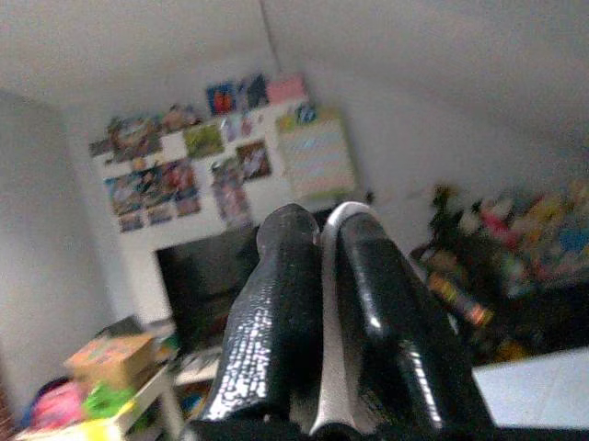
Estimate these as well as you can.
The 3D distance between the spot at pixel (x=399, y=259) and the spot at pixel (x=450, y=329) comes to 17 millimeters.
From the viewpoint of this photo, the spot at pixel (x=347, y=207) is 96 millimeters away.
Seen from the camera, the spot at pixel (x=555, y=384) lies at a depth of 626 millimeters.
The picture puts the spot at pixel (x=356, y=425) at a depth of 71 millimeters.
